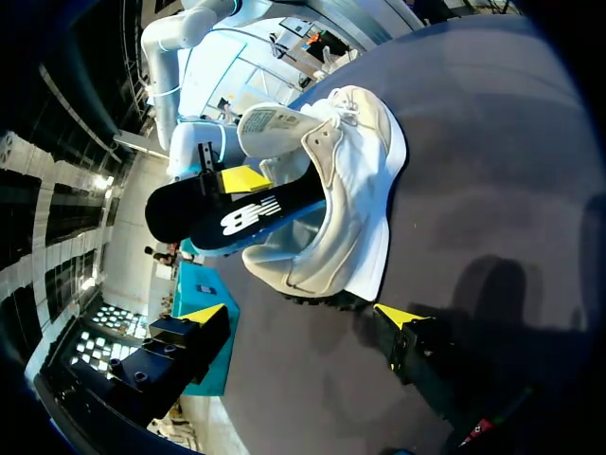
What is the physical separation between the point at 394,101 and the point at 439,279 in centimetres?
24.3

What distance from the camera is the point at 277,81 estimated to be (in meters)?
2.71

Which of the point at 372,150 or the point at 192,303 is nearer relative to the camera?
the point at 372,150

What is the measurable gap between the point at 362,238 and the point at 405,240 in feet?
0.15

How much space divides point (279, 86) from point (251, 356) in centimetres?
369.3

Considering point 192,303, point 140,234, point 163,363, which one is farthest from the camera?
point 140,234

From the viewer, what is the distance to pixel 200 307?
363 millimetres

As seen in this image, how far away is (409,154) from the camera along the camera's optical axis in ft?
0.62

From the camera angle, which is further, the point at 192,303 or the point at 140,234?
the point at 140,234

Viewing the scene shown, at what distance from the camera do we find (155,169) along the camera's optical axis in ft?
17.75

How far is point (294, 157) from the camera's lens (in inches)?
7.83

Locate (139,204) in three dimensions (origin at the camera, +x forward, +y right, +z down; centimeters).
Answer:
(516.5, -552.1, -95.3)

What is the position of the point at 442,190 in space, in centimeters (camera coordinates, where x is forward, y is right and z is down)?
(14.9, 13.1, -3.9)

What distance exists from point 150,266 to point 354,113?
7475 mm

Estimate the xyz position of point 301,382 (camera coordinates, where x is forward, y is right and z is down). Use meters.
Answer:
(0.213, 0.001, 0.200)

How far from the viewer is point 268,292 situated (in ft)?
1.12

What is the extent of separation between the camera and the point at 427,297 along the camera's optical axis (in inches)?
5.42

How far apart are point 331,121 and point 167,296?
7.53m

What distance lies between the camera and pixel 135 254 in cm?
507.6

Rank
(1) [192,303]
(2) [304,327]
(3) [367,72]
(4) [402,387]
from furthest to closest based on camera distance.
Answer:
(1) [192,303]
(3) [367,72]
(2) [304,327]
(4) [402,387]

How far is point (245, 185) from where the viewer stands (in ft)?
0.47

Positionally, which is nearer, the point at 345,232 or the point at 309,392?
the point at 345,232

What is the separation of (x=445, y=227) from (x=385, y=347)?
12.0 cm
